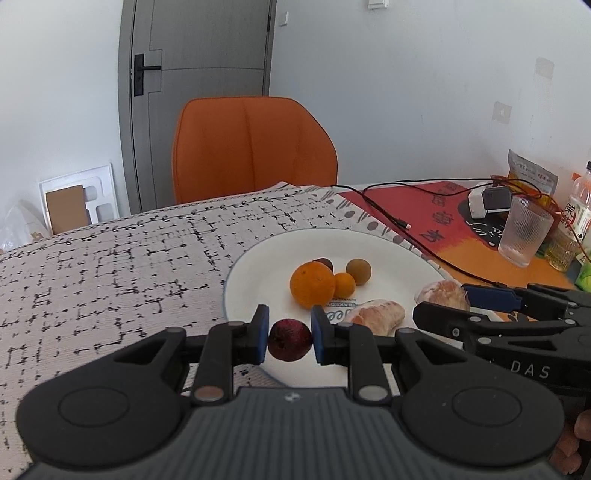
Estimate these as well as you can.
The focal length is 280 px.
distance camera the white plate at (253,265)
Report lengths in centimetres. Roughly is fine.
25 centimetres

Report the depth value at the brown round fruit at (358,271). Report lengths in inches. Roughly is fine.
11 inches

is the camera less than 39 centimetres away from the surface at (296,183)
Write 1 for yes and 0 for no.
0

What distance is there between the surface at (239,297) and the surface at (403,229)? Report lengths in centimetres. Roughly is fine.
31 centimetres

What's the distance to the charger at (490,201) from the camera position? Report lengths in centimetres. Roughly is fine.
48 centimetres

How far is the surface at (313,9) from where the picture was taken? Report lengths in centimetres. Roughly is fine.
102 centimetres

